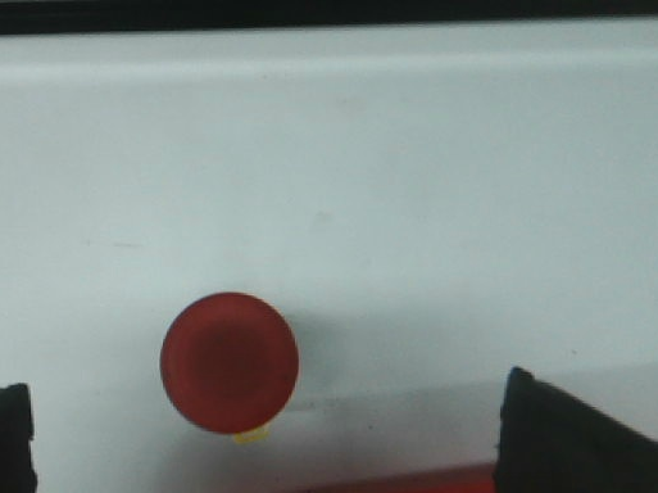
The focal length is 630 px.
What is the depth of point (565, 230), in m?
0.273
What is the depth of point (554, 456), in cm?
8.2
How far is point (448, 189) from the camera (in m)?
0.273
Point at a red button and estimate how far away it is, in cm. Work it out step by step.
Pixel: (228, 349)
Endpoints: (199, 424), (260, 301)
Size in the image = sqrt((260 - 199)^2 + (424 - 301)^2) = 137 px
Physical size ≈ 3.8 cm
Depth = focal length * physical size / size in the image = 630 * 3.8 / 137 = 17.5 cm
